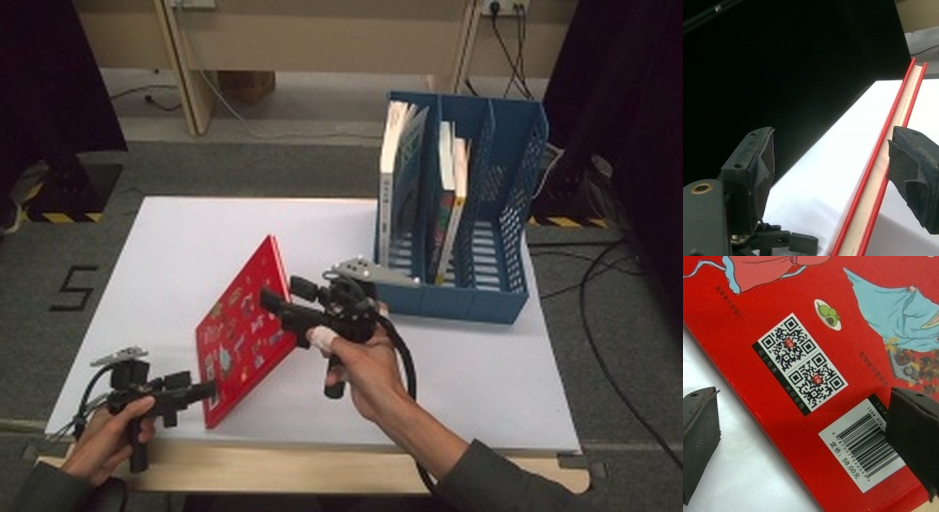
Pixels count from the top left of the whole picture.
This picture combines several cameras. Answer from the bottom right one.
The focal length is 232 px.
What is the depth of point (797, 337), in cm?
10.3
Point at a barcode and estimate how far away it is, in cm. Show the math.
Position in the image: (857, 439)
Opposite edges: (853, 424), (883, 466)
Apparent size = √((883 − 853)² + (466 − 424)²) = 52 px
True size ≈ 2.3 cm
Distance = focal length × true size / apparent size = 232 × 2.3 / 52 = 10.3 cm
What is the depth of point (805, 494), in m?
0.121
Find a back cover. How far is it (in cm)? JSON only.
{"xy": [772, 299], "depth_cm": 10.4}
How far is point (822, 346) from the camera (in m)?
0.103
